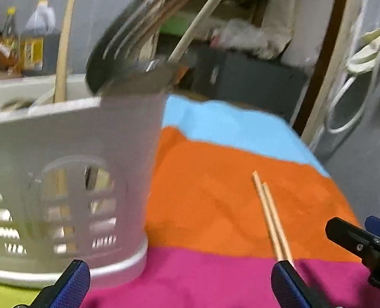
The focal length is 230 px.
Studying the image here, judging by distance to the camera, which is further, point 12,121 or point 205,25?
point 205,25

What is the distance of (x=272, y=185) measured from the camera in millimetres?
294

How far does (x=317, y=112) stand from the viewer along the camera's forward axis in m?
0.862

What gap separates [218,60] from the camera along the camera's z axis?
1.151m

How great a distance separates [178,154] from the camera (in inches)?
11.54

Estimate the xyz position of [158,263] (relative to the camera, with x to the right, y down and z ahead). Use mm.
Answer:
(-24, 84, 163)

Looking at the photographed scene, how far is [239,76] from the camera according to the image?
1.108 metres

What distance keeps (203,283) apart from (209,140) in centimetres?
22.8

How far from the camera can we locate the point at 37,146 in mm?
76

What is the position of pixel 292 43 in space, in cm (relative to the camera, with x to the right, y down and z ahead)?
(67.7, -77.3, 132.8)

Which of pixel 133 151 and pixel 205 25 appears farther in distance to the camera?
pixel 205 25

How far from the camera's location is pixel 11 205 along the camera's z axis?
0.271ft

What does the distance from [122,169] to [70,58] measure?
0.717 metres

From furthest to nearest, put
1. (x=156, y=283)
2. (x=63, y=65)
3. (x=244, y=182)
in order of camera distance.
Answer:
(x=244, y=182)
(x=156, y=283)
(x=63, y=65)

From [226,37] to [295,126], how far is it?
23.39 inches

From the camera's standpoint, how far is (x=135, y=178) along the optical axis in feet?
0.373

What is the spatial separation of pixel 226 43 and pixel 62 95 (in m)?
1.205
